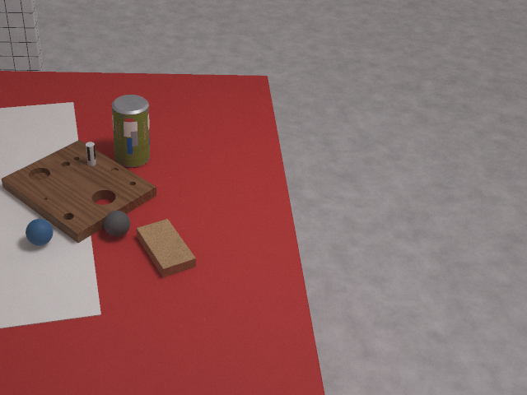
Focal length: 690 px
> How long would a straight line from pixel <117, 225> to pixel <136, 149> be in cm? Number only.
20.2
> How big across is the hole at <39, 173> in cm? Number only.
3.7
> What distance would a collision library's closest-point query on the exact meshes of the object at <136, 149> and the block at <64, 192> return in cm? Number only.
1.6
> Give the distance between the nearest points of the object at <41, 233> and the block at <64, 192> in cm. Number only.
1.9
